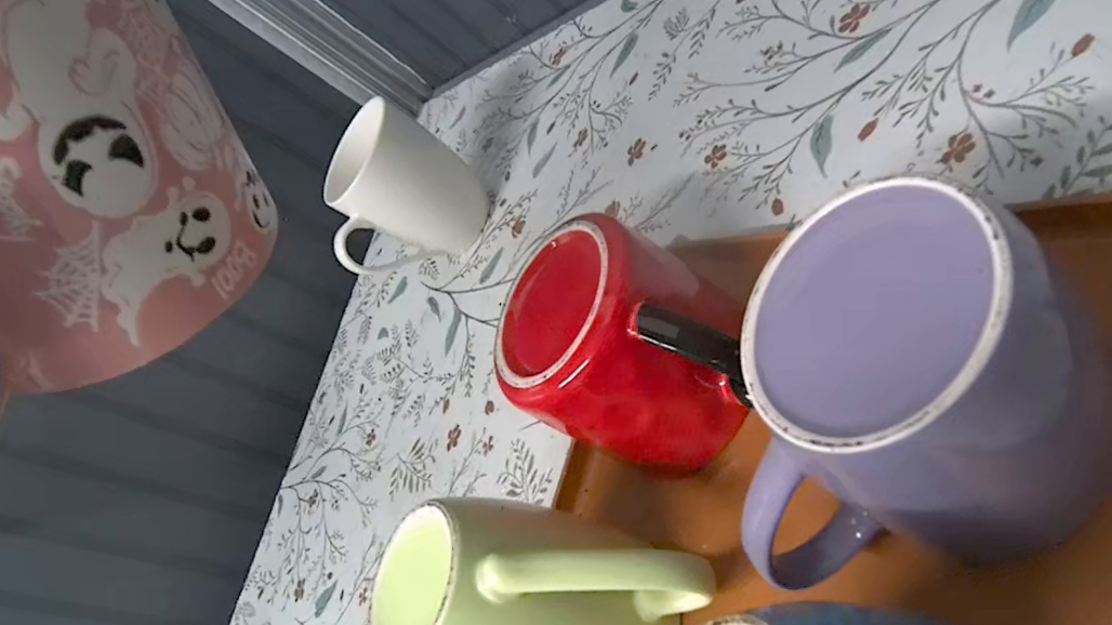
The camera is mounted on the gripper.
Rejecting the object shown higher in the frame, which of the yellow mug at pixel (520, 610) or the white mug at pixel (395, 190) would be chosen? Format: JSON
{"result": "the yellow mug"}
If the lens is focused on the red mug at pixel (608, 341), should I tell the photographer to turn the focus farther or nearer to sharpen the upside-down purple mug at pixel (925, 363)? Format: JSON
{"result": "nearer"}
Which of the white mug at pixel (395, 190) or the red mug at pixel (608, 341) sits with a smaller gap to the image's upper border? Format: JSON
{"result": "the white mug"}
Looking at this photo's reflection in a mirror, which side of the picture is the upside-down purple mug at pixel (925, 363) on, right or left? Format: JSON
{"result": "left"}
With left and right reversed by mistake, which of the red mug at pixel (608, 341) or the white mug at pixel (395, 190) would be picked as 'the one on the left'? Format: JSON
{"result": "the red mug"}
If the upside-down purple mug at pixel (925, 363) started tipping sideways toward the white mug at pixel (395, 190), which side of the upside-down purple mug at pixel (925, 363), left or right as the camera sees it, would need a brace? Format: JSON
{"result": "left"}
